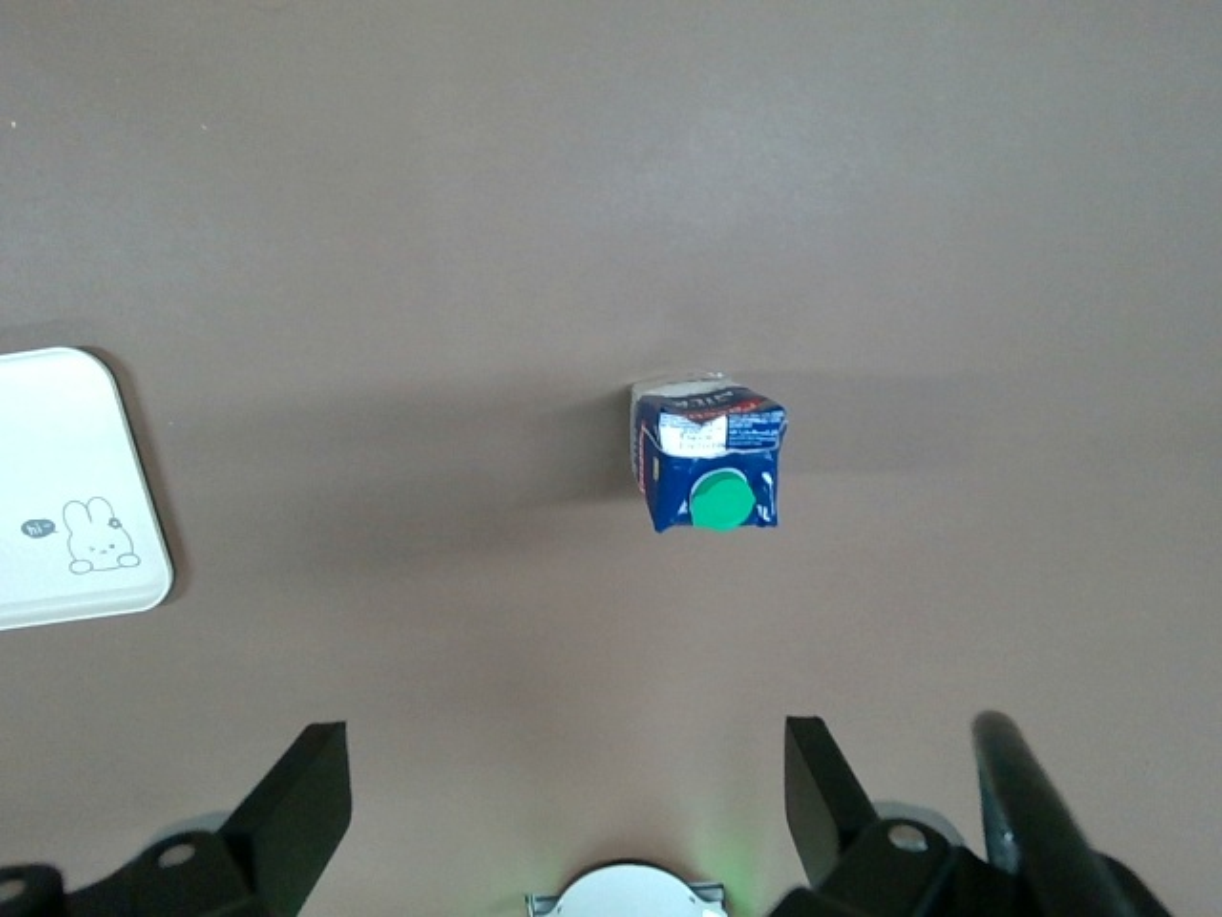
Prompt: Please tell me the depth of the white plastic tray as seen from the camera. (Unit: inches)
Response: 23.4 inches

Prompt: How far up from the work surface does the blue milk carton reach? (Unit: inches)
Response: 8.4 inches

